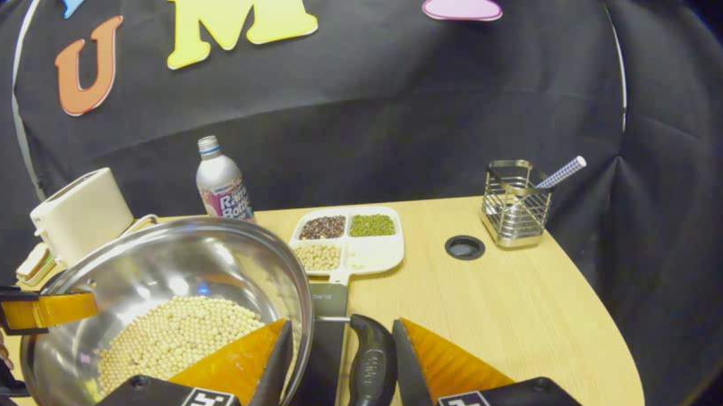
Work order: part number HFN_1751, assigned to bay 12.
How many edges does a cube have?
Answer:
A cube has 12 edges.
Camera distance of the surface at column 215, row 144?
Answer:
33.6 centimetres
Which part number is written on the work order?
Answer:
The part number is HFN_1751.
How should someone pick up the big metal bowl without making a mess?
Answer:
Hold it firmly by opposite sides of the rim and keep it level so the contents don't roll out.
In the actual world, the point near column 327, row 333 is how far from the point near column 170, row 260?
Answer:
16.3 centimetres
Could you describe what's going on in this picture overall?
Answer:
A gripper with orange fingertips is working over a light wooden table that holds a shiny metal bowl of pale round beans, a divided white dish, a bottle, a toaster and a wire basket. Behind the table hangs a black backdrop decorated with colorful cut-out letters.
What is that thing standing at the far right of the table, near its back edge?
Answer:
It is a silver wire basket holding a utensil with a patterned handle.
